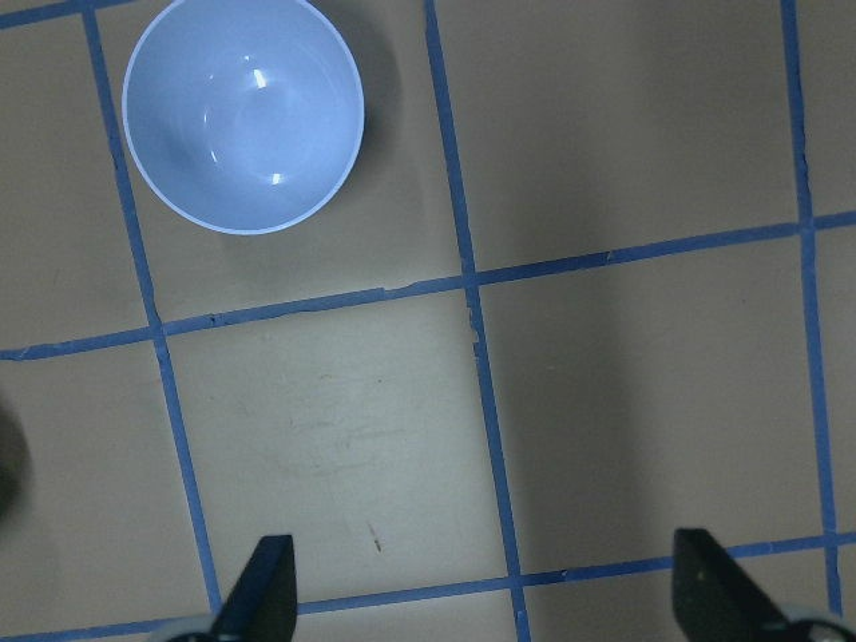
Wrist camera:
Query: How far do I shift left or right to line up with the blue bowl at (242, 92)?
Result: left by 14.7 cm
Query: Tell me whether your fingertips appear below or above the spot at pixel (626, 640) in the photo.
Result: above
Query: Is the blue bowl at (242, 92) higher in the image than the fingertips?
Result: yes
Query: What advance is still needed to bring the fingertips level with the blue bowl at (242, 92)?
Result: 29.5 cm
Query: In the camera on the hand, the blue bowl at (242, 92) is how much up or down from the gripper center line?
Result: up by 18.6 cm
